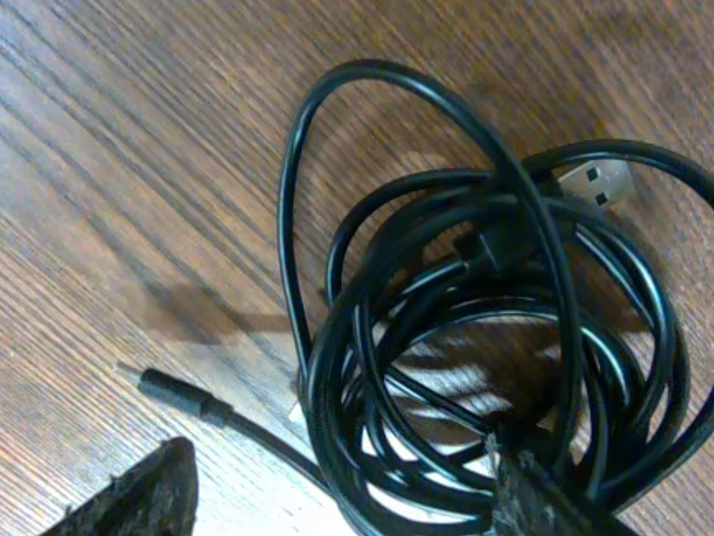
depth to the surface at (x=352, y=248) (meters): 0.122
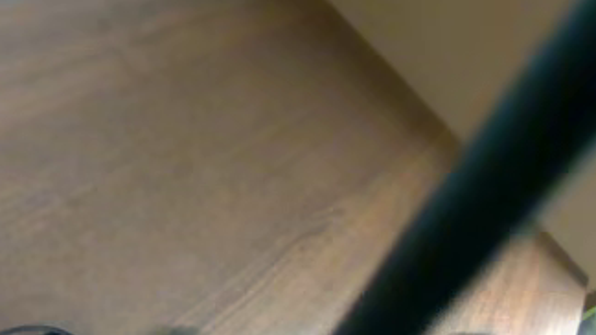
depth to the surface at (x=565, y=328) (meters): 0.875
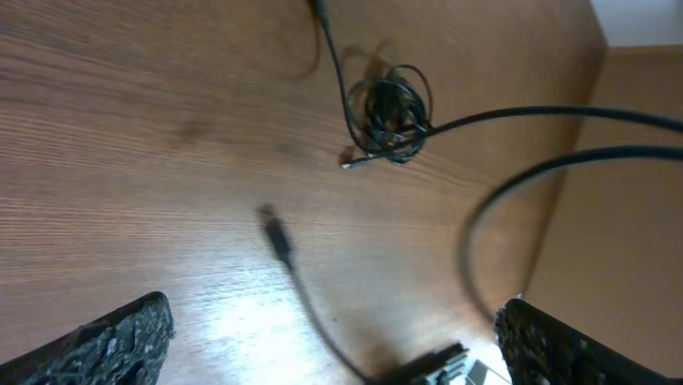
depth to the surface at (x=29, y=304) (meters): 0.208
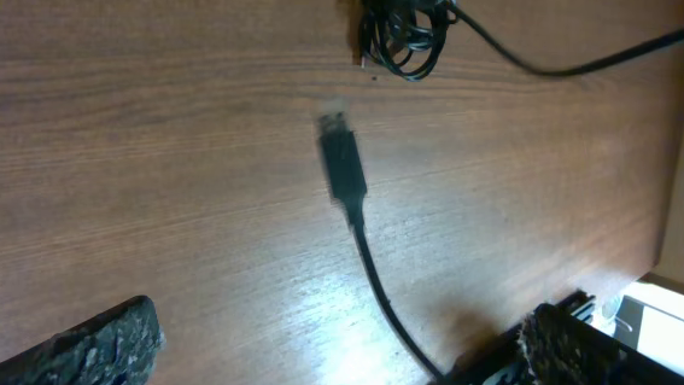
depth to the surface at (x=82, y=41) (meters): 0.203
